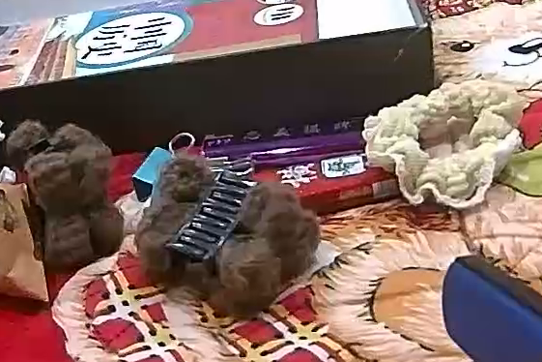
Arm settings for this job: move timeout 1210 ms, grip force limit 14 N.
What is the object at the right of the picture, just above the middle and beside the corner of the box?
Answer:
It is a cream-coloured, ruffled scrunchie that looks crocheted.
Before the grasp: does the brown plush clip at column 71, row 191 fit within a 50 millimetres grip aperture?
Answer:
yes
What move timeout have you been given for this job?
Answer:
1210 ms
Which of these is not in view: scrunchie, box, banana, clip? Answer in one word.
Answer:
Banana
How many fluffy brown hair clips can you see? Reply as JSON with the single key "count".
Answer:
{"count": 2}
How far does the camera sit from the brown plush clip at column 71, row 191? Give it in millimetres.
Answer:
261 millimetres
